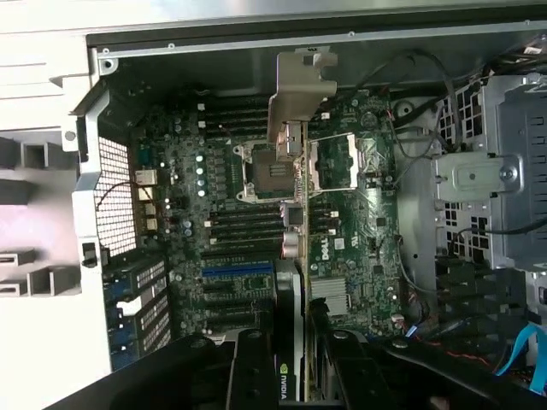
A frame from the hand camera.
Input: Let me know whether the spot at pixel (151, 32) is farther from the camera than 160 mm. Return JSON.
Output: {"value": true}
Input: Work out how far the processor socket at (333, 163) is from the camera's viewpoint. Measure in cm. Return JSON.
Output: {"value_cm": 40.9}
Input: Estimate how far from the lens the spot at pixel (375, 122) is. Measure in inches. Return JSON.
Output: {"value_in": 15.9}
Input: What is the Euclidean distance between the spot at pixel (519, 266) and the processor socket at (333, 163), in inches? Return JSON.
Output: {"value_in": 8.4}
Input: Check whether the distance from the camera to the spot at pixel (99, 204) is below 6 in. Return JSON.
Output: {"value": false}
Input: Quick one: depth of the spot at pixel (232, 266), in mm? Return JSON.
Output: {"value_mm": 406}
